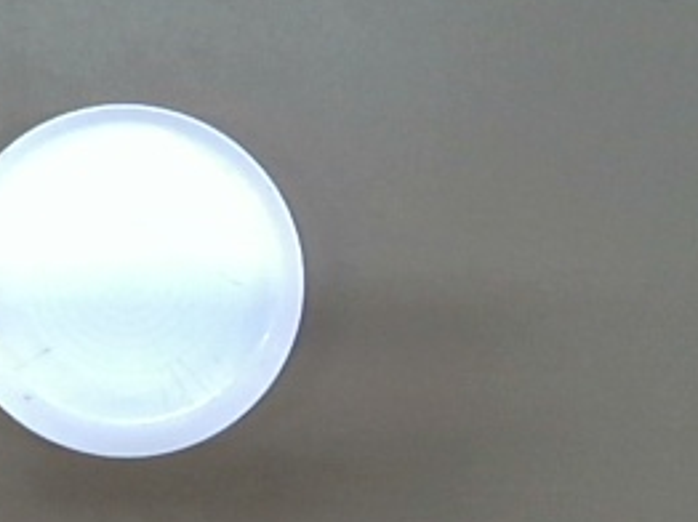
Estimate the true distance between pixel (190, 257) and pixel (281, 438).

113 mm

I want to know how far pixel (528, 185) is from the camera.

569 mm

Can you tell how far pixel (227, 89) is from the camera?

536 mm

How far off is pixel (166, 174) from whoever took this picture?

531 mm

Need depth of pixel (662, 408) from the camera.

598 mm

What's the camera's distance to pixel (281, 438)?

566 mm

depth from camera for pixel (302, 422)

567 mm

